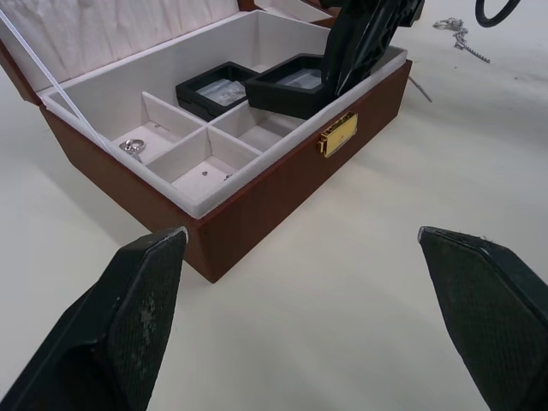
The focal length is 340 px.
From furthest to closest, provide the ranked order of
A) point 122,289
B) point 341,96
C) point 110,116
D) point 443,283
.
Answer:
point 110,116 → point 341,96 → point 443,283 → point 122,289

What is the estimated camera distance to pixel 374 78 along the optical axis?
0.23 meters

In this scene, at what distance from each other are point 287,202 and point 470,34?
1.258 ft

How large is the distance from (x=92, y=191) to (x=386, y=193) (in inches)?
8.26

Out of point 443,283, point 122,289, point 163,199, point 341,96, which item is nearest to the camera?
point 122,289

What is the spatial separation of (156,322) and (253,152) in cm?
16.0

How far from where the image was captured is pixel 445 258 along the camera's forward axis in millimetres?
86

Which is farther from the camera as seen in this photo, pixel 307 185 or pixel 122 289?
pixel 307 185

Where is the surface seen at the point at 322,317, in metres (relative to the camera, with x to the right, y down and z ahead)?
(0.025, 0.058, 0.174)

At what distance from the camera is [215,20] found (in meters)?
0.33

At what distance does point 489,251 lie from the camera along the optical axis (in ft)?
0.24

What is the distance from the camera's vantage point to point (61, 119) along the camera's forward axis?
21.9 centimetres

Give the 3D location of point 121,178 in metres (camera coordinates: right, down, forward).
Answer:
(-0.088, -0.015, 0.193)

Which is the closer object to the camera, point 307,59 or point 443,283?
point 443,283

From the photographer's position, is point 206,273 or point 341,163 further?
point 341,163

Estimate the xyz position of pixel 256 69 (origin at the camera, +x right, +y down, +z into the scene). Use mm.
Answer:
(-18, -140, 351)

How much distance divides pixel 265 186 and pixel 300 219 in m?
0.05

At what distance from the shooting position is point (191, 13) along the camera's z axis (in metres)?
0.31

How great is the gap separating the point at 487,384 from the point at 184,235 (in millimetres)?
81

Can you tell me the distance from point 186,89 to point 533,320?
29.2 centimetres

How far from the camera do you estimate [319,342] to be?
0.540 feet

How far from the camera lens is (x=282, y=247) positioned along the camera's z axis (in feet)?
0.68

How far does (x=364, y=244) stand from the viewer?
0.673 feet
